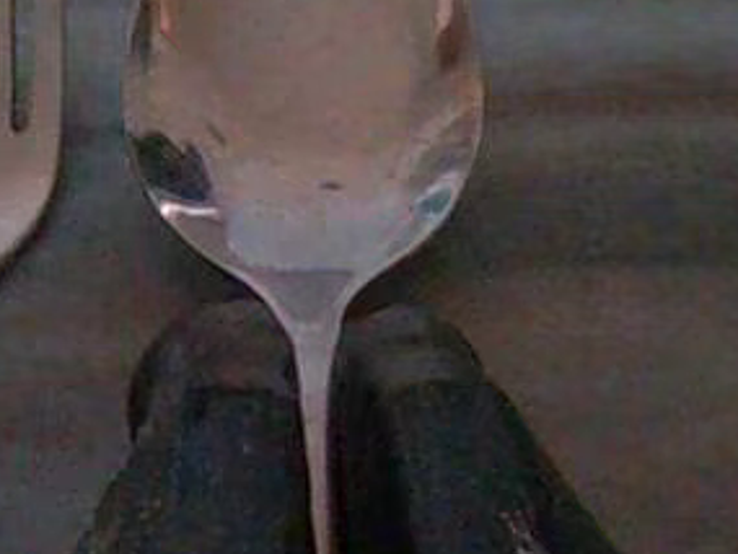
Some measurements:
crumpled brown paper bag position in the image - No crumpled brown paper bag visible
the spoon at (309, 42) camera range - 121 mm
